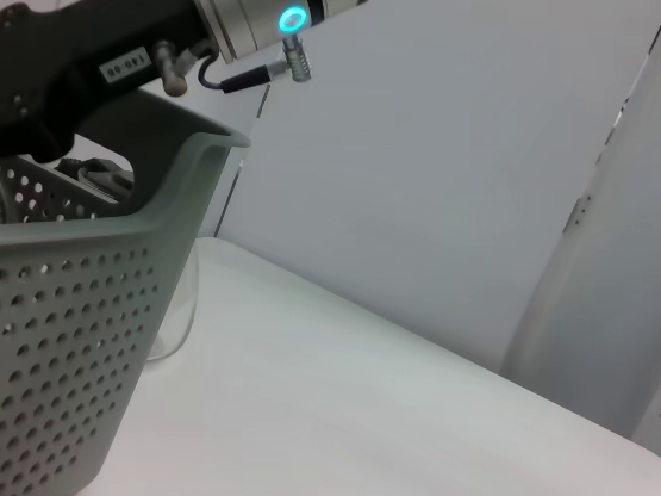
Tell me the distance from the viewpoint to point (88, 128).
Point (88, 128) is at a depth of 393 mm.
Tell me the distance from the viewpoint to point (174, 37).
Point (174, 37) is at a depth of 299 mm.
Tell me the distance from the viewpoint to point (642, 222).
Point (642, 222) is at a depth of 856 mm.
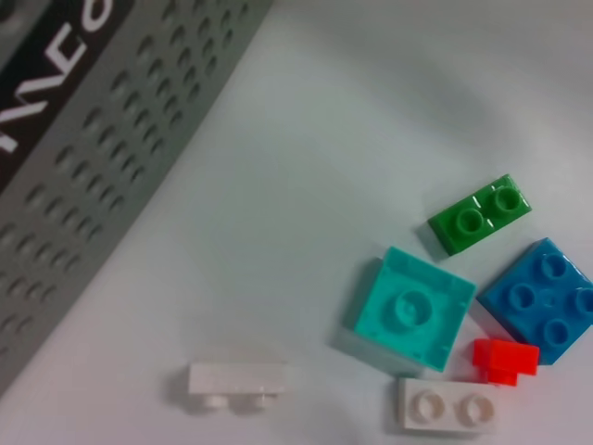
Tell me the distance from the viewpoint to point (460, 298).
Point (460, 298) is at a depth of 189 mm.
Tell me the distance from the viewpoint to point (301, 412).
Point (301, 412) is at a depth of 188 mm.
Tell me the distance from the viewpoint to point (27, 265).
Point (27, 265) is at a depth of 135 mm.
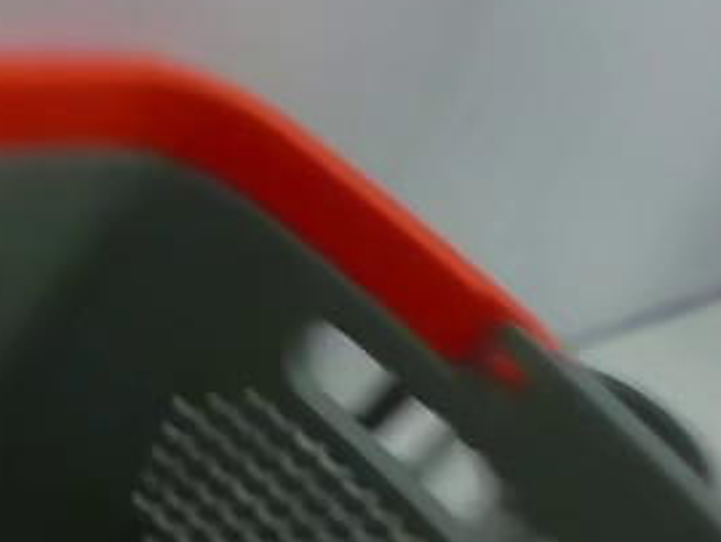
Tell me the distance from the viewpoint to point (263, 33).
Point (263, 33) is at a depth of 513 mm.
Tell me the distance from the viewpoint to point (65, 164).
Point (65, 164) is at a depth of 460 mm.
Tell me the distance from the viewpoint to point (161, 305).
Point (161, 305) is at a depth of 479 mm.
